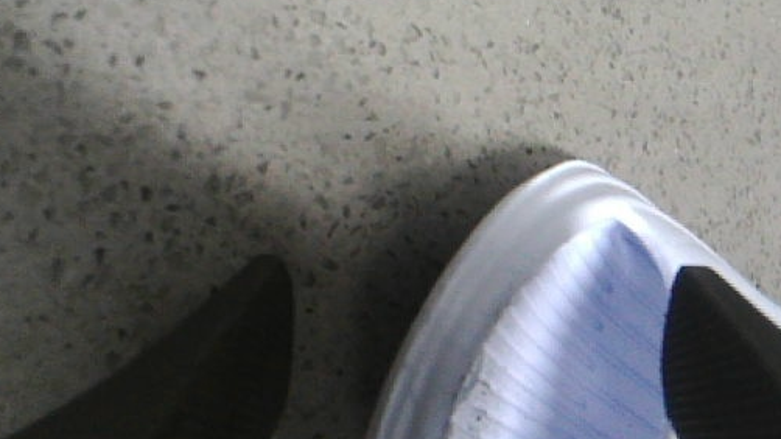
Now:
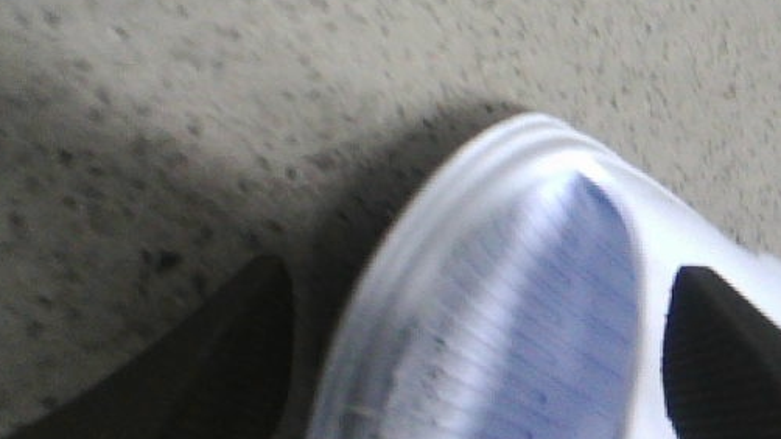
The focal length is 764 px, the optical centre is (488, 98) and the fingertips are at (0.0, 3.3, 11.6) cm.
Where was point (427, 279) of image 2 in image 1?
[477, 324]
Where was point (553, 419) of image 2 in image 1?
out of view
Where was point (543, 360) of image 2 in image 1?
[575, 403]
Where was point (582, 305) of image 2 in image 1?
[614, 351]
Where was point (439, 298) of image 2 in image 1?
[487, 343]
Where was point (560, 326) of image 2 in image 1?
[593, 370]
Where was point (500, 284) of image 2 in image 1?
[541, 329]
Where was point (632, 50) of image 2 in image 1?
[664, 95]
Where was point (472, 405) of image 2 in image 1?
out of view
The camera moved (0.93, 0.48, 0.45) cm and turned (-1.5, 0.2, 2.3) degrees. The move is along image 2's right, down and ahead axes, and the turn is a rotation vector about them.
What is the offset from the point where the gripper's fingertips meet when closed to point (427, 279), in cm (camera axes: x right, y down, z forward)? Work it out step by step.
In image 1: (477, 324)
Lens distortion: small
With the camera's turn undone = (477, 324) rotated by (1.5, -0.2, -2.3) degrees = (483, 303)
Disparity in x = 483 − 427 = 56 px
Pixels from centre = 483 − 488 = -5 px
Depth = (focal length × move right − pixels from centre × move ahead) / disparity = (764 × 0.93 − (-5) × 0.45) / 56 = (710.52 − (-2.25)) / 56 = 712.77 / 56 = 12.7 cm
Right of the camera = (x − centre x) × depth / focal length = (427 − 488) × 12.7 / 764 = -1.0 cm
Down from the camera = (y − centre y) × depth / focal length = (279 − 98) × 12.7 / 764 = 3.0 cm
Offset = (right, down, depth) − fingertips = (-1.0, 3.0, 12.7) − (0.0, 3.3, 11.6) = (-1.0, -0.3, 1.1) cm
Would the fingertips close on that exact spot? maybe
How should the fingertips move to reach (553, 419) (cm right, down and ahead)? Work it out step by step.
In image 1: out of view, so can't triangulate
Depth by eye ≈ 14.1 cm
Right of the camera = (x − centre x) × depth / focal length = (553 − 488) × 14.1 / 764 = 1.2 cm
Down from the camera = (y − centre y) × depth / focal length = (419 − 98) × 14.1 / 764 = 5.9 cm
Offset = (right, down, depth) − fingertips = (1.2, 5.9, 14.1) − (0.0, 3.3, 11.6) = (1.2, 2.6, 2.5) cm
Would the fingertips close on that exact spot? no
